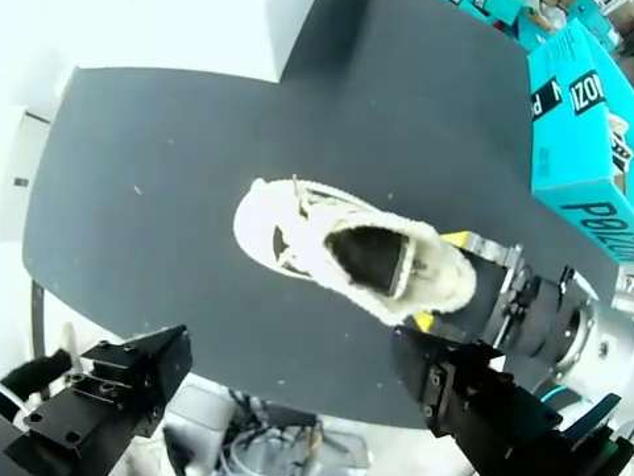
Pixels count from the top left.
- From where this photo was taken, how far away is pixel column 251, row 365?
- The distance between the camera and pixel column 251, row 365 comes out to 311 mm.
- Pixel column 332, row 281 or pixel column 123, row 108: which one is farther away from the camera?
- In terms of distance to the camera, between pixel column 332, row 281 and pixel column 123, row 108 the larger belongs to pixel column 123, row 108.
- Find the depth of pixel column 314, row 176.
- From the viewpoint of this photo, pixel column 314, row 176 is 310 mm away.
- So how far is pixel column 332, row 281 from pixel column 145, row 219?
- The estimated distance from pixel column 145, row 219 to pixel column 332, row 281 is 245 mm.
